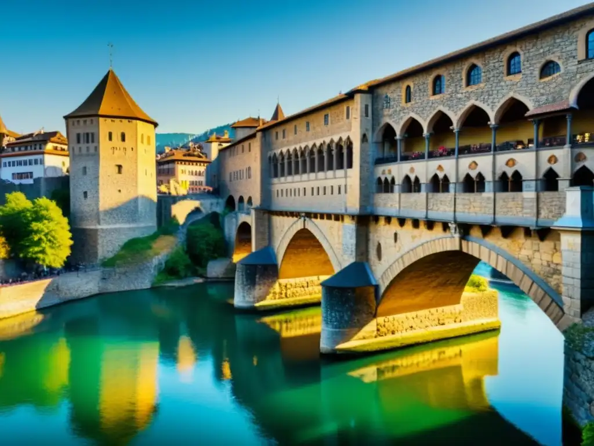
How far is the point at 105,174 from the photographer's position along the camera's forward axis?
42.8 metres

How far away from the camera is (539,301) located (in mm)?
13055

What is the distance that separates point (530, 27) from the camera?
522 inches

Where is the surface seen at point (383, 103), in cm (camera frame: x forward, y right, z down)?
(2139, 370, -513)

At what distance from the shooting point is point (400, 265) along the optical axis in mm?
19844

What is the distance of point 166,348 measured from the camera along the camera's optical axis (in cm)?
2569

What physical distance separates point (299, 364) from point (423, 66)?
13.8m

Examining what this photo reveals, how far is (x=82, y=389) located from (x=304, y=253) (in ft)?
54.8

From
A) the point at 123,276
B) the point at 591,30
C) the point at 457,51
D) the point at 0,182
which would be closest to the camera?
the point at 591,30

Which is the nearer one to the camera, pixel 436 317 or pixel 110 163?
pixel 436 317

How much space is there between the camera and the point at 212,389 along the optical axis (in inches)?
791

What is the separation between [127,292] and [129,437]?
966 inches

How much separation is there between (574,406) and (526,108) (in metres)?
10.2

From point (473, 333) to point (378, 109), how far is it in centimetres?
1217

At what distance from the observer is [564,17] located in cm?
1223

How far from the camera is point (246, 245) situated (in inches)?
1811

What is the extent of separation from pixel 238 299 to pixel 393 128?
17278mm

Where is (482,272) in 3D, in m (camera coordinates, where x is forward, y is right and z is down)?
(44.62, 16.63, 4.40)

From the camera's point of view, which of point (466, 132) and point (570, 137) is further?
point (466, 132)

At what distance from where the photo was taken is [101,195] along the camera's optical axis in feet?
140

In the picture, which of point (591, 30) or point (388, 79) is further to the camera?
point (388, 79)

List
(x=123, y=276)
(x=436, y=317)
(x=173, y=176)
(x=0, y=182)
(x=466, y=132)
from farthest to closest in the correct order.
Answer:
(x=173, y=176) → (x=0, y=182) → (x=123, y=276) → (x=436, y=317) → (x=466, y=132)

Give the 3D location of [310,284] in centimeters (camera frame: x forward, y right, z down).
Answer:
(3503, 96, 435)
